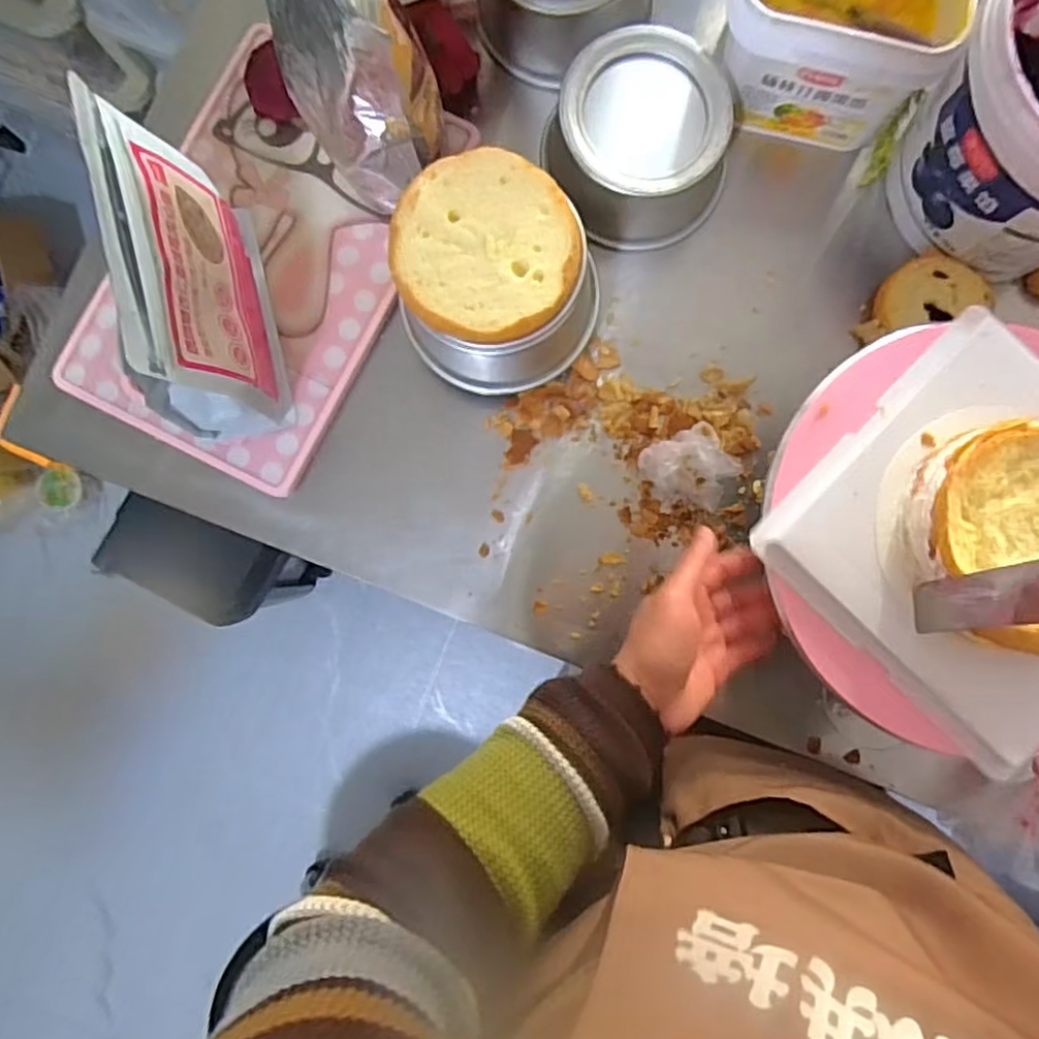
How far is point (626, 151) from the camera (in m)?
0.550
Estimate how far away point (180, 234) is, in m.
0.479
